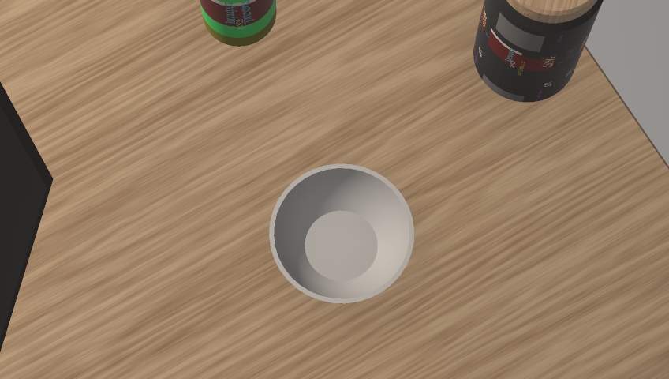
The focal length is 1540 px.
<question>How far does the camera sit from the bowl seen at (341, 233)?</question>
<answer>39.4 inches</answer>
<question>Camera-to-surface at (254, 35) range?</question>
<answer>40.7 inches</answer>
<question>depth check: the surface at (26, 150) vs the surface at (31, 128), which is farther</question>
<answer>the surface at (31, 128)</answer>
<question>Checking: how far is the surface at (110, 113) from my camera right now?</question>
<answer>40.6 inches</answer>
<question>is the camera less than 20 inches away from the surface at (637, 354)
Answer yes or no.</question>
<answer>no</answer>
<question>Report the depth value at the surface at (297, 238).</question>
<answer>39.2 inches</answer>
